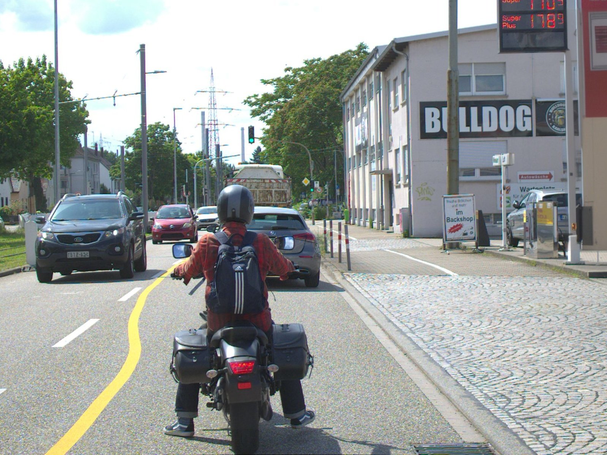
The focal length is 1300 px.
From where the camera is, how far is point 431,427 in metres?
8.98

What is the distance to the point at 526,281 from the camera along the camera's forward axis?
2228 centimetres

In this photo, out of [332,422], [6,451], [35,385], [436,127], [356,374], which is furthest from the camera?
[436,127]

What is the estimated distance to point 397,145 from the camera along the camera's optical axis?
5913 centimetres

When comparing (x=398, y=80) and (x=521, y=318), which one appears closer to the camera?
(x=521, y=318)

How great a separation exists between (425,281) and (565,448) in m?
15.6

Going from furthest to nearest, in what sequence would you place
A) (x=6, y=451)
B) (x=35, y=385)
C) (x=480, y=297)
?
(x=480, y=297)
(x=35, y=385)
(x=6, y=451)

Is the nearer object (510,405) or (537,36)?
(510,405)

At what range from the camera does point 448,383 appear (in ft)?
36.0

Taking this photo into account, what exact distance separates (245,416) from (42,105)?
70.7m

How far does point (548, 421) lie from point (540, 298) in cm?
1007

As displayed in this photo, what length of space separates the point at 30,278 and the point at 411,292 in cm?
915

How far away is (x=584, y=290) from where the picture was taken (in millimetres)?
20082

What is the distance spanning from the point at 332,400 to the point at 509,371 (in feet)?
6.51

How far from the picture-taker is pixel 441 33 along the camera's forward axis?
48.9m

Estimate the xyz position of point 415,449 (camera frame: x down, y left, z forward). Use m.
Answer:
(1.40, -0.71, 8.27)

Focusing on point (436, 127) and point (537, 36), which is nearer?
point (537, 36)

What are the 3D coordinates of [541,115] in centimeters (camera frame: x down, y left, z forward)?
(-423, -900, 4931)

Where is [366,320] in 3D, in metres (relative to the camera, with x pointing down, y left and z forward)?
(1.19, -0.81, 16.75)

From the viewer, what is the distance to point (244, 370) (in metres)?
7.35

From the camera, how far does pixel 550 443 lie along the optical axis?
8.11 metres

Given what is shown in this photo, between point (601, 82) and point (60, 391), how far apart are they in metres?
17.1

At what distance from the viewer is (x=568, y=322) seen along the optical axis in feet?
49.8
